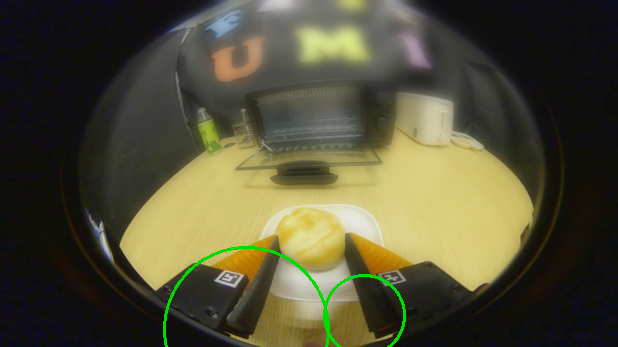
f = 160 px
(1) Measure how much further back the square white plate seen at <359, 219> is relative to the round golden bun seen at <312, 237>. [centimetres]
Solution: 5.3
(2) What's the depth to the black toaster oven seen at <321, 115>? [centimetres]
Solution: 51.7
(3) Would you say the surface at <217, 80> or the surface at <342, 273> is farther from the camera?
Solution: surface at <217, 80>
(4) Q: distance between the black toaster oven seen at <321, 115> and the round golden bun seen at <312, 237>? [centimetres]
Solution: 50.3
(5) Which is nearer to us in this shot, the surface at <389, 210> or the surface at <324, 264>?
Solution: surface at <324, 264>
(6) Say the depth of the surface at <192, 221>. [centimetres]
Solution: 20.5
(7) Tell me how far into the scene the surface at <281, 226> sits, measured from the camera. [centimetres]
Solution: 14.7
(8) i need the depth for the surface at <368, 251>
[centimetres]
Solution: 10.7
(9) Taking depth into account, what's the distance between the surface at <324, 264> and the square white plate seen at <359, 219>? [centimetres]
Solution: 8.6
